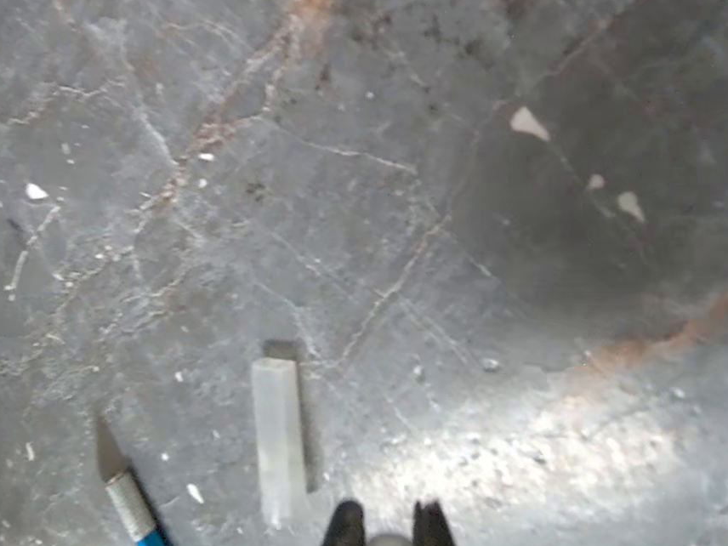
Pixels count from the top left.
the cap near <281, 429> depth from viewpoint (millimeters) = 159
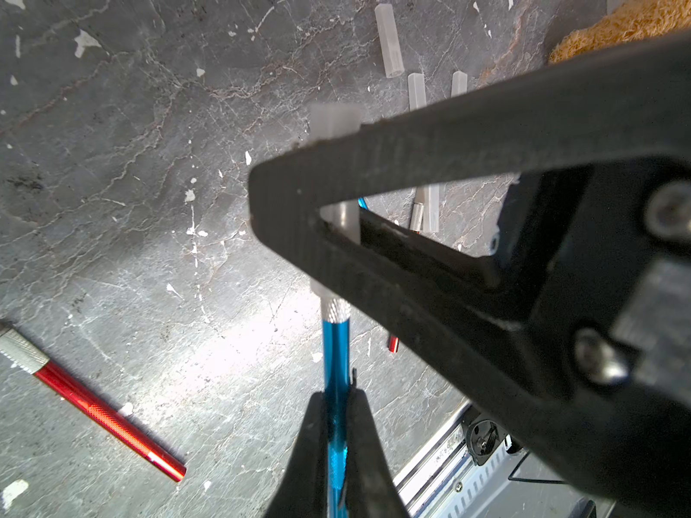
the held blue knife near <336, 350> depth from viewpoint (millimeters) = 82
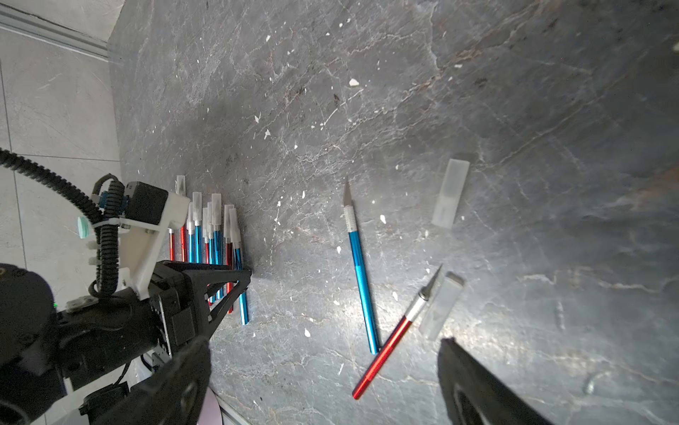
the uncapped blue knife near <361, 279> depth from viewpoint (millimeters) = 197
